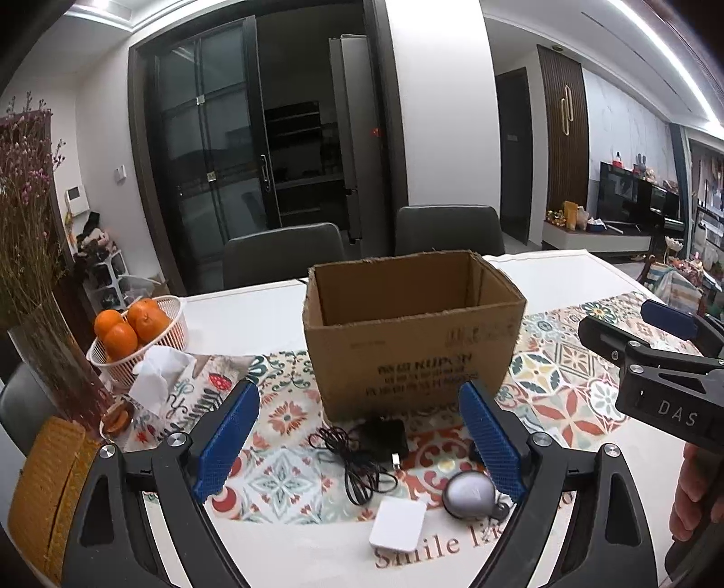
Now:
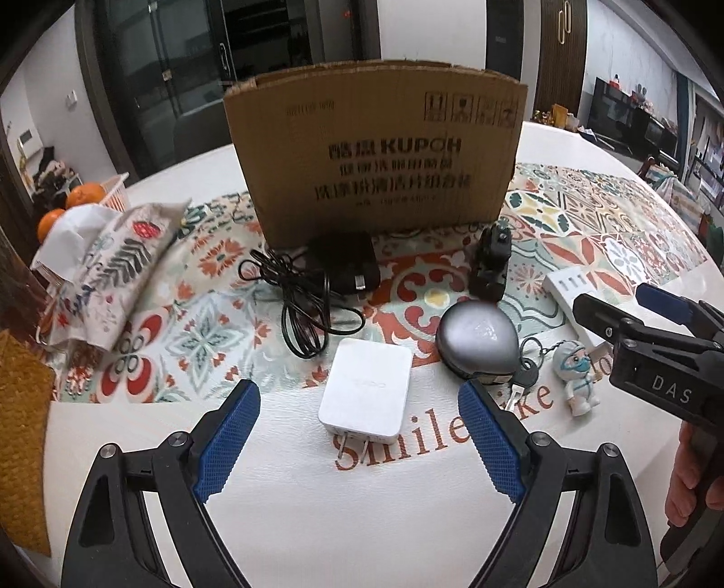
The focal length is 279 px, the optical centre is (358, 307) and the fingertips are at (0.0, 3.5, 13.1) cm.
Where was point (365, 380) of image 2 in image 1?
[397, 520]
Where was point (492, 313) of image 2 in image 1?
[479, 480]
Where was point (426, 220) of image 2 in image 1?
[443, 401]
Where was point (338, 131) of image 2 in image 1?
[386, 358]
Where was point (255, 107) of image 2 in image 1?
[328, 341]
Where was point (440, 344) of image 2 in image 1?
[444, 499]
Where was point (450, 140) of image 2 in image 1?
[463, 356]
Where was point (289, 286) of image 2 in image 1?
[348, 459]
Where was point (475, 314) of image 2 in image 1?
[469, 481]
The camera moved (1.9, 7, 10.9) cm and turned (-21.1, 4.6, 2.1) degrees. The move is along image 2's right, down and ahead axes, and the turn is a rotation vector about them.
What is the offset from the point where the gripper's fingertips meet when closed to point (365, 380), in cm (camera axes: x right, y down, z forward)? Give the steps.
Same point in image 1: (397, 520)
Lens distortion: too large to triangulate
Depth ~ 14.6 cm
Right of the camera = (x - centre x) * depth / focal length = (365 - 358) * 14.6 / 279 = 0.4 cm
Down from the camera = (y - centre y) * depth / focal length = (380 - 307) * 14.6 / 279 = 3.8 cm
From the fingertips = (right, down, depth) - fingertips = (0.4, 3.8, 14.6) - (0.0, 3.5, 13.1) = (0.4, 0.3, 1.5) cm
Between the fingers? maybe
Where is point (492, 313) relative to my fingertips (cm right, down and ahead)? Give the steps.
Same point in image 1: (479, 480)
Lens distortion: too large to triangulate
Depth ~ 16.0 cm
Right of the camera ~ 8.4 cm
Down from the camera ~ 0.4 cm
From the fingertips = (right, down, depth) - fingertips = (8.4, 0.4, 16.0) - (0.0, 3.5, 13.1) = (8.4, -3.1, 2.9) cm
Between the fingers? no
